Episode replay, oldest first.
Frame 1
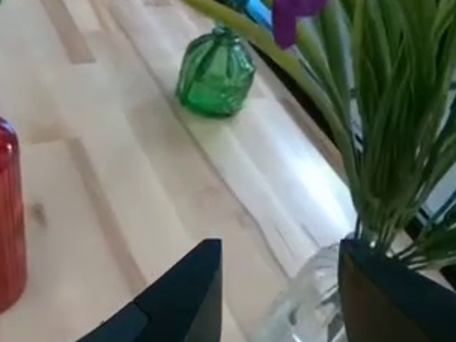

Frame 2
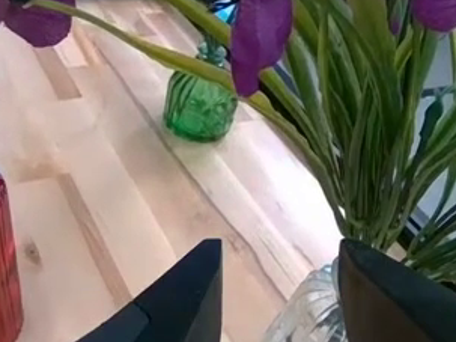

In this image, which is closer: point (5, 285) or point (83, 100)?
point (5, 285)
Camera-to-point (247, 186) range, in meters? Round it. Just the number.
0.43
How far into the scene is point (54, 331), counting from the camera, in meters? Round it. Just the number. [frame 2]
0.30
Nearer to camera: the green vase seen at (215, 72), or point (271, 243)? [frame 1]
point (271, 243)
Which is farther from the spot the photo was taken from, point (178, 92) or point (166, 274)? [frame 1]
point (178, 92)
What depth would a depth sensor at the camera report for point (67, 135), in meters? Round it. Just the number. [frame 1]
0.40
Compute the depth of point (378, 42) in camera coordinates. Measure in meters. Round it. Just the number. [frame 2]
0.12
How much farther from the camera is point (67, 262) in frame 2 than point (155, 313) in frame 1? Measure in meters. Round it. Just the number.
0.27
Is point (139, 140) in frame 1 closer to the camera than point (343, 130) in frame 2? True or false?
False
